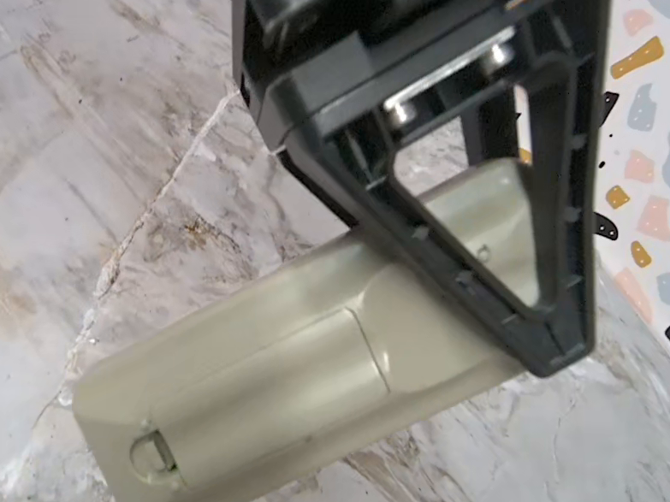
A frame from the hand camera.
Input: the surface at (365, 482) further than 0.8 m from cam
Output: nope
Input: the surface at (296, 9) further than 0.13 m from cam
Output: nope
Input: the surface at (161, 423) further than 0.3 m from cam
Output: nope
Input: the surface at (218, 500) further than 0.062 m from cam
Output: yep
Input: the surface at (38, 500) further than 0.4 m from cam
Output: nope
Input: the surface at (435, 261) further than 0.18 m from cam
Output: nope
